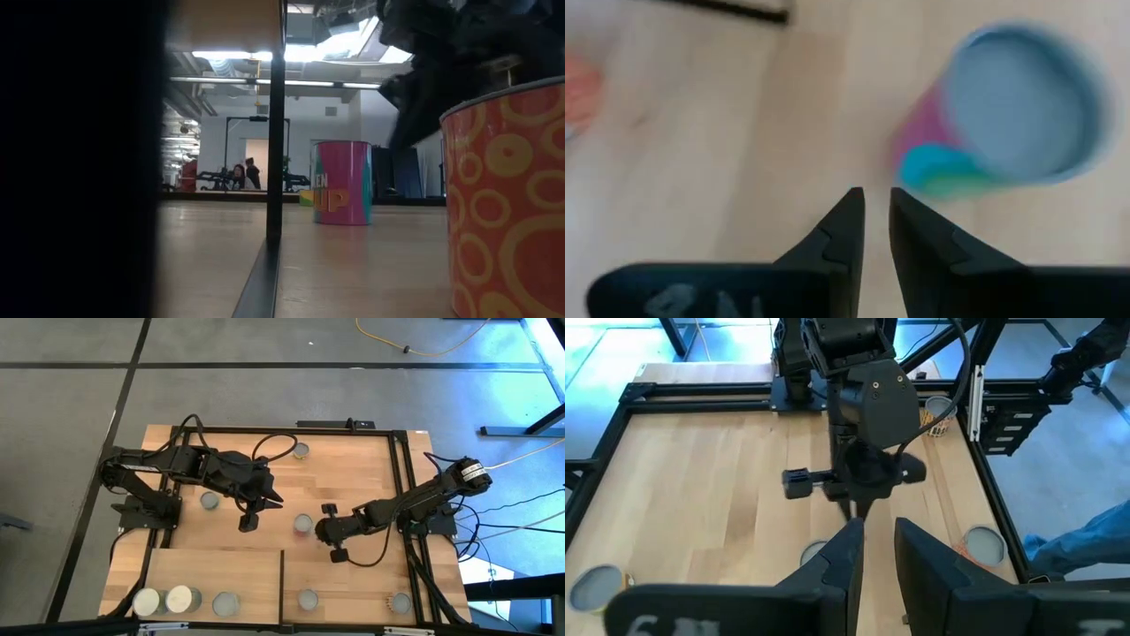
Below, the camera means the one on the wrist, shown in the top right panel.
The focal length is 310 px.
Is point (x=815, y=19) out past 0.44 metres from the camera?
Nope.
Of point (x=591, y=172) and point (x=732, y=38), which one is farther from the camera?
Point (x=732, y=38).
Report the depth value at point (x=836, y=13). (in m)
0.207 metres.
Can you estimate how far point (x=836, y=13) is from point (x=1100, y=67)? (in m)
0.192 metres.
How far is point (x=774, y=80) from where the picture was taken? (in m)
0.192 metres.
